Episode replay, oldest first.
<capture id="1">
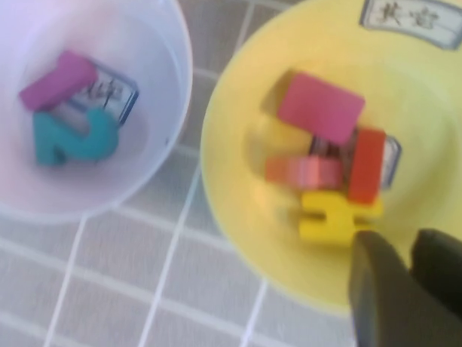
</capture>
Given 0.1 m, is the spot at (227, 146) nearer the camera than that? Nope.
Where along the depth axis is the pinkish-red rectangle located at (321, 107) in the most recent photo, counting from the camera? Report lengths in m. I'd say 0.198 m.
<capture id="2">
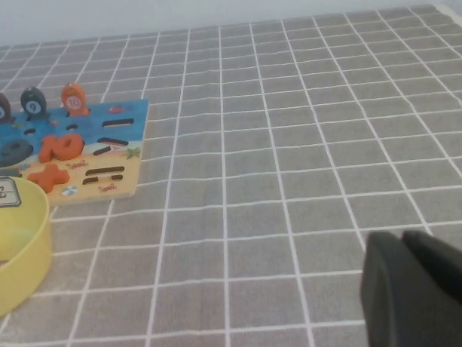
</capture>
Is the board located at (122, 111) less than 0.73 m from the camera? Yep.
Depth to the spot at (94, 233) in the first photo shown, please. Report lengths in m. The camera is 0.231 m from the spot at (94, 233) in the first photo shown.
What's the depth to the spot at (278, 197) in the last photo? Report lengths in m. The spot at (278, 197) in the last photo sits about 0.369 m away.
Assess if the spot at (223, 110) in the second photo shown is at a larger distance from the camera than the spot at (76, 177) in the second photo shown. Yep.
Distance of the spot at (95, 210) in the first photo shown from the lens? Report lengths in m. Approximately 0.181 m.
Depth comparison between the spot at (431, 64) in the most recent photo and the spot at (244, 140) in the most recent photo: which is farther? My answer is the spot at (431, 64) in the most recent photo.
